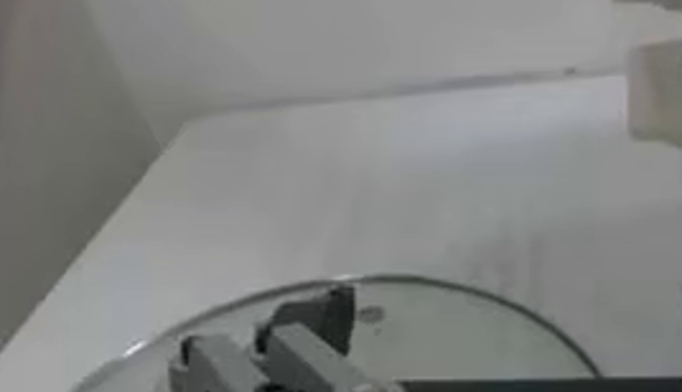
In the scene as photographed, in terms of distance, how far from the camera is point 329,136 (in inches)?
26.10

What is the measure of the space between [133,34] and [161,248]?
0.24 meters

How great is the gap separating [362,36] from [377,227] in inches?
8.64

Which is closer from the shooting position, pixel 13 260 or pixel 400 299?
pixel 400 299

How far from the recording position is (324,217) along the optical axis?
0.56m

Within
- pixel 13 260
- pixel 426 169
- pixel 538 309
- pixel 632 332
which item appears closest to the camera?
pixel 632 332

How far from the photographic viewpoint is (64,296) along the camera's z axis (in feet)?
1.78

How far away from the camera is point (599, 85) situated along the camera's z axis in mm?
642

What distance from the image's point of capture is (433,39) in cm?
68.1

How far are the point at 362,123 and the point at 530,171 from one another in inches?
6.52

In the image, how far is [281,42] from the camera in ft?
2.32

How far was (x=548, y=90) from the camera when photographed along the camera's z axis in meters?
0.65

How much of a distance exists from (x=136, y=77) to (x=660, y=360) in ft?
1.71

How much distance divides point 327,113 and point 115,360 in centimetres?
29.6

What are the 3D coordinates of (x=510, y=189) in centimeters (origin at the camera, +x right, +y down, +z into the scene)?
(11.1, -0.4, 53.9)

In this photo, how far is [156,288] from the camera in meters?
0.53

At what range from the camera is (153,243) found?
0.58 meters

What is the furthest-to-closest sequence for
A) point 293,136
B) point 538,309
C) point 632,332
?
point 293,136 → point 538,309 → point 632,332

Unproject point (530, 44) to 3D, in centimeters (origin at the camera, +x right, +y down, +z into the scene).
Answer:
(15.6, -12.4, 66.6)

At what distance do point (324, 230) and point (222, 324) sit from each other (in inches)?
3.90

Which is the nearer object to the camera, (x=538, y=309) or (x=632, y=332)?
(x=632, y=332)

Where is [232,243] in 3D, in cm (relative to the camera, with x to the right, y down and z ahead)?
(-6.6, 2.8, 55.6)

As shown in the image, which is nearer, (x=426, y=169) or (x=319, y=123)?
(x=426, y=169)
